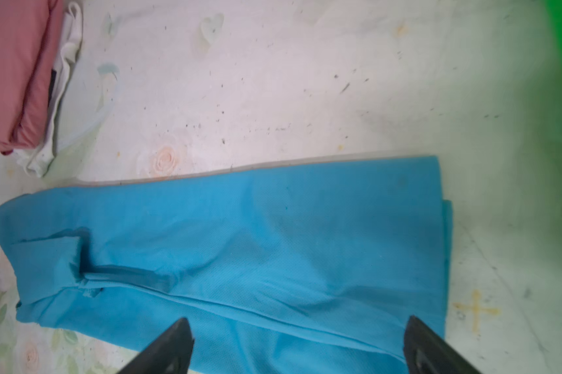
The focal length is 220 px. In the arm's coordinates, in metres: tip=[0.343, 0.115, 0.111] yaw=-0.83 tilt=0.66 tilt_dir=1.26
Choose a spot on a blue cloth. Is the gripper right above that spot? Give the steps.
Blue cloth: pixel (298, 259)
Going straight down, the gripper lands at: (335, 282)
Gap right in the image ≈ -0.030 m
Gap up in the image ≈ 0.014 m
Image right, in the arm's axes = (cos(yaw), sin(yaw)) = (cos(-0.83), sin(-0.83)) = (0.675, -0.738)
Image up, in the arm's axes = (-sin(yaw), cos(yaw)) = (0.738, 0.675)
Move = gap right × image right + gap up × image up = -0.030 × (0.675, -0.738) + 0.014 × (0.738, 0.675) = (-0.010, 0.032) m
Goal = tip + move = (0.343, 0.115) + (-0.010, 0.032) = (0.333, 0.147) m
Length of the move = √((-0.010)² + 0.032²) = 0.034 m
Lined up (within 0.02 m)? 0.034 ≥ 0.02, so no
